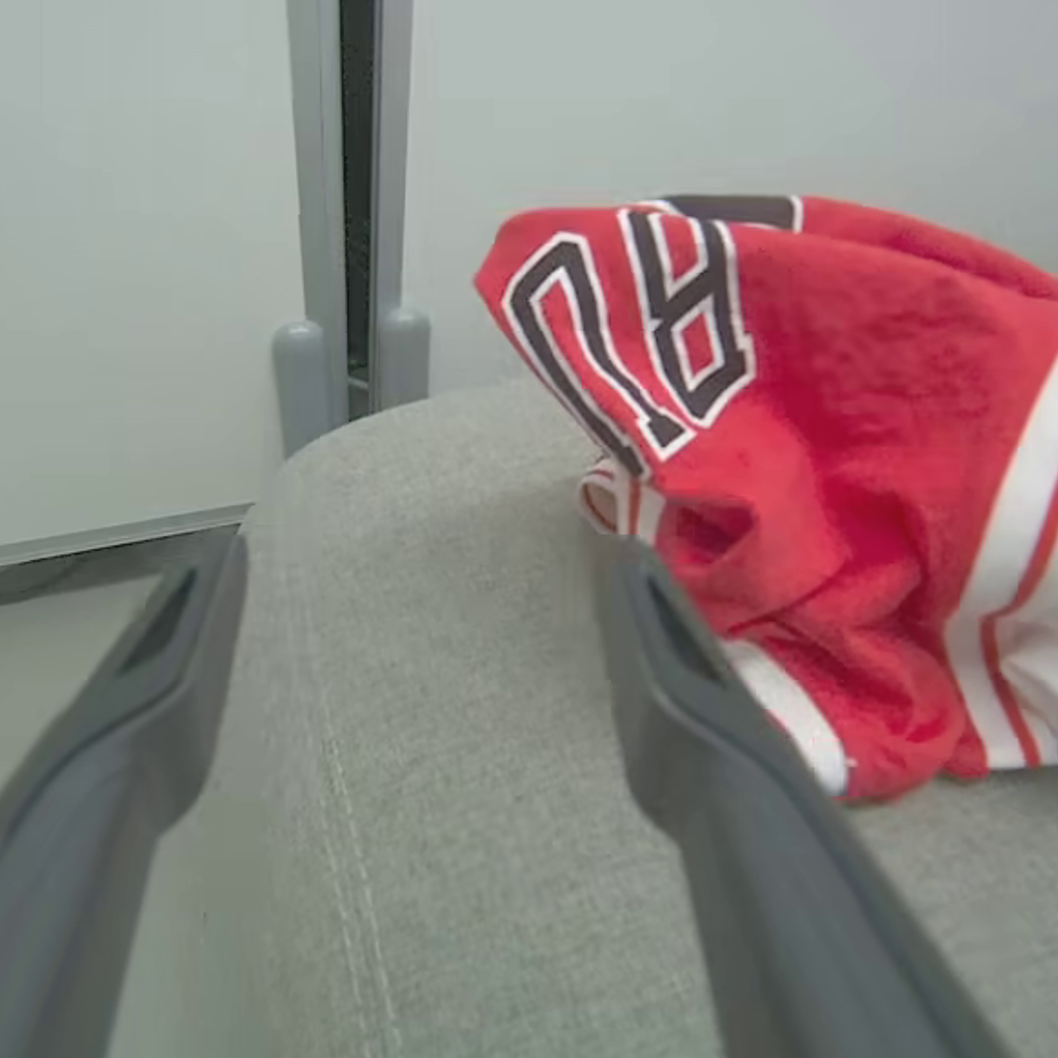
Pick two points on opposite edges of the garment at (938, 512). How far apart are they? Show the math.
True span ≈ 13.5 cm
Edges: (910, 788), (967, 238)
Apparent span = √((967 − 910)² + (788 − 238)²) = 553 px
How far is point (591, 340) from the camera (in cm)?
20.0
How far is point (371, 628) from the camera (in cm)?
28.3
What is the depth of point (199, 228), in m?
0.58
